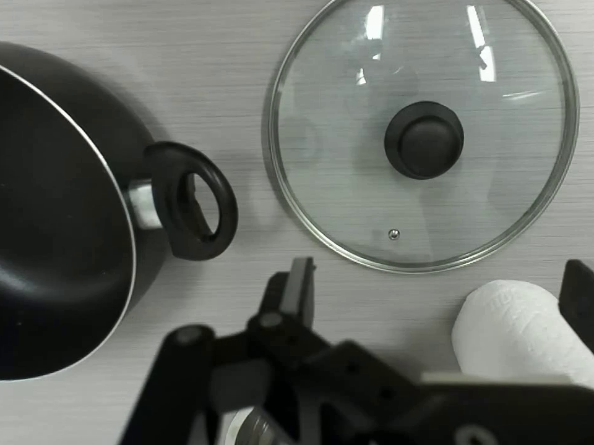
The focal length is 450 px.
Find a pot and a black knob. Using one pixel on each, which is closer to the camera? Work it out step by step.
Pot: at (75, 203), depth ≈ 41.1 cm
Black knob: at (425, 136), depth ≈ 32.7 cm
Comparison: 32.7 < 41.1
Answer: black knob
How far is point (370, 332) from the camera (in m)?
0.455
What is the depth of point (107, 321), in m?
0.370
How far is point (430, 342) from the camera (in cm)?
45.8
